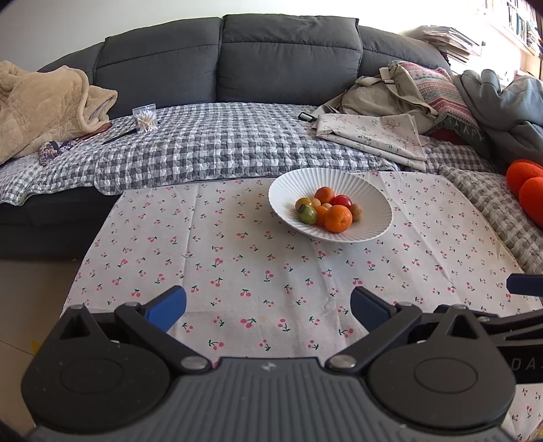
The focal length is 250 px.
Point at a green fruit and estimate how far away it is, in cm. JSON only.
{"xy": [307, 214], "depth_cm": 38.1}
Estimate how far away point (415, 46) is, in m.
0.83
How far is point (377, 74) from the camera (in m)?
0.87
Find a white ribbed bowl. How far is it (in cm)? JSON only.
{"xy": [373, 200], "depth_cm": 43.8}
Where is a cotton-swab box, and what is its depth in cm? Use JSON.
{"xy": [146, 117], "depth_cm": 62.1}
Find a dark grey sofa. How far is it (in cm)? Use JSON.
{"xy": [288, 57], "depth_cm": 83.4}
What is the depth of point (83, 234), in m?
0.59
